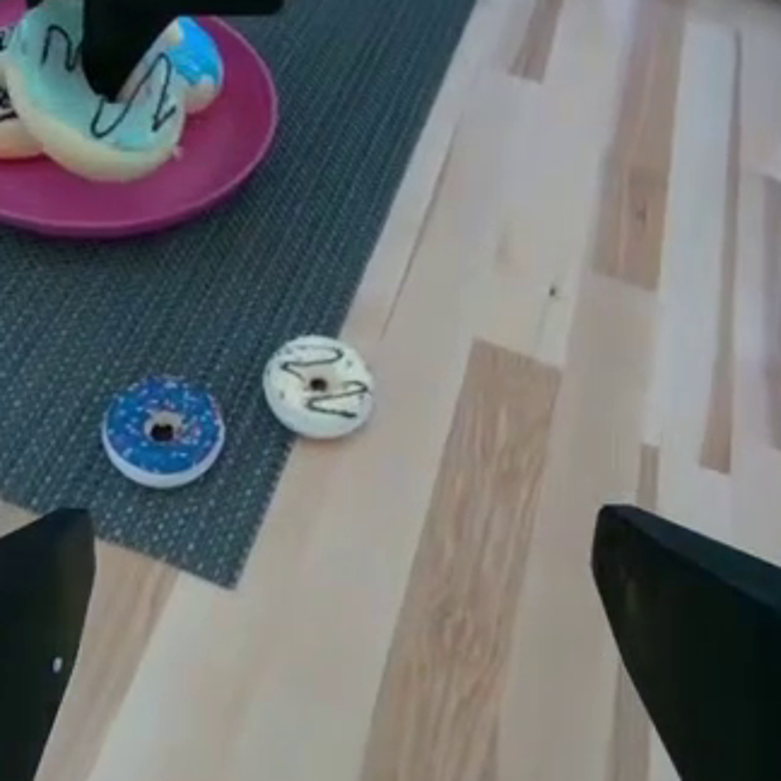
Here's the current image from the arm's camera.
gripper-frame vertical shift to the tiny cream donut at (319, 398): 2 inches down
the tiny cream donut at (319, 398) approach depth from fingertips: 9 inches
